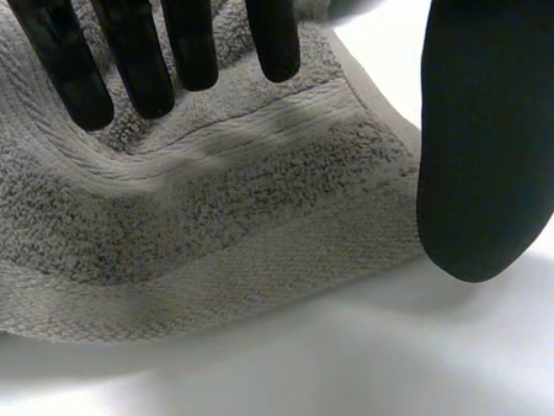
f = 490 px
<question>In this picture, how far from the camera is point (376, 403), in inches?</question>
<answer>~6.0 in</answer>
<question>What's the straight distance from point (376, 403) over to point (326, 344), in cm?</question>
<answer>~2.4 cm</answer>
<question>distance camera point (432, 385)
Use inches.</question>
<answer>~5.9 in</answer>
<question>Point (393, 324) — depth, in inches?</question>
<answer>~6.4 in</answer>
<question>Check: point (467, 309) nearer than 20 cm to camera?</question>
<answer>yes</answer>
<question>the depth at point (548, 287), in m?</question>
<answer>~0.157 m</answer>
